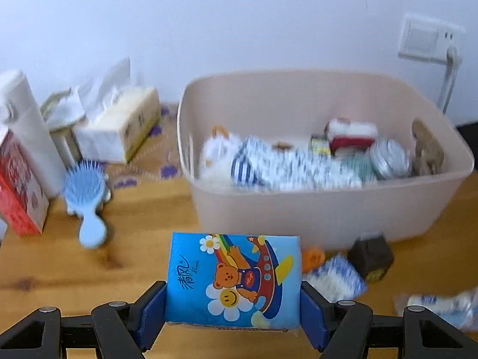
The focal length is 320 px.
**If you had to point to where the hairbrush is, would you point left or right of centre? Answer in JSON.**
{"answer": "left"}

**To tow the hairbrush toward the nearer side edge of the picture, do you pull it right? Answer in JSON.**
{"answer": "no"}

**If the bear packet at pixel (223,280) and the hairbrush were towed in a line straight toward the camera, would the bear packet at pixel (223,280) be in front? Answer in JSON.**
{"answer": "yes"}

**A scanner reads this picture one horizontal line at a time, beginning with the top line. Which of the bear packet at pixel (223,280) or the hairbrush does it reach first? Answer in JSON.**
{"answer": "the hairbrush"}

**If this photo were flipped upside down, would the hairbrush appear above the bear packet at pixel (223,280)? Answer in JSON.**
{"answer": "no"}

**If the two objects were slid sideways until they lined up along the camera's line of sight, which would block the other from view, the bear packet at pixel (223,280) or the hairbrush? Answer in JSON.**
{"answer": "the bear packet"}

